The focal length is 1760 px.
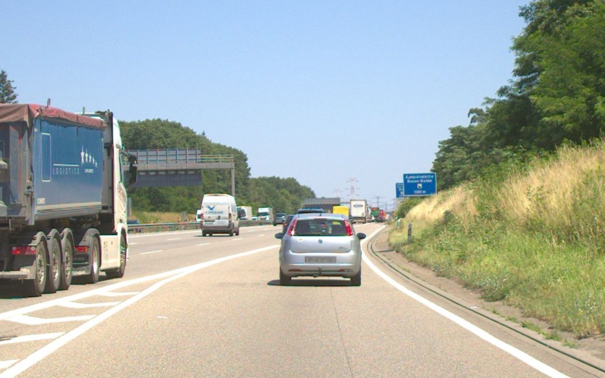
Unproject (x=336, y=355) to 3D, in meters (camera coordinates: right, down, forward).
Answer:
(0.34, 1.63, 17.34)

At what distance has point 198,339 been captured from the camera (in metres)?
18.8

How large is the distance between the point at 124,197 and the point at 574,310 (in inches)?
703

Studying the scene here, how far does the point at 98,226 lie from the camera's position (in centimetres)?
3531

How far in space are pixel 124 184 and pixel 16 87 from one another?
32.5 ft

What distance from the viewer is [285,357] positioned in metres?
16.9

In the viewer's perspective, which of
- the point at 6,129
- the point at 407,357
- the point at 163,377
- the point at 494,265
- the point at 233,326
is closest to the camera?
the point at 163,377

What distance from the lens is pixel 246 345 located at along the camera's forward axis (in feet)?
59.8

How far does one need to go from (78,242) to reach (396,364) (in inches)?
705

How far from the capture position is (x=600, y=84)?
55.0 metres

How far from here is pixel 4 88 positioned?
31800 millimetres

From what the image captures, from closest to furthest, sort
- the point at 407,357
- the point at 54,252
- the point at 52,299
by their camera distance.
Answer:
the point at 407,357, the point at 52,299, the point at 54,252

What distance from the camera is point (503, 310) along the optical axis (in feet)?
79.8

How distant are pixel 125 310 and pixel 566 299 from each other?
6.14m

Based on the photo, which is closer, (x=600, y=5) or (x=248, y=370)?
(x=248, y=370)

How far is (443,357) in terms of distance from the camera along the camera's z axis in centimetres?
1695

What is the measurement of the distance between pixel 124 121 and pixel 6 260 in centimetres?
992

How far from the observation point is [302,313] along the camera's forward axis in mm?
23492

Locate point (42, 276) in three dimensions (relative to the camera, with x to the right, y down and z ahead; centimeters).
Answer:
(-443, 148, 2995)

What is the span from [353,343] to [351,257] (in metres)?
15.5

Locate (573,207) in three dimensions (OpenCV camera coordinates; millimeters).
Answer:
(5601, 387, 36310)

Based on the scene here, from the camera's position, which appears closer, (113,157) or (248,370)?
(248,370)

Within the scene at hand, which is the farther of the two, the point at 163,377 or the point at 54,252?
the point at 54,252
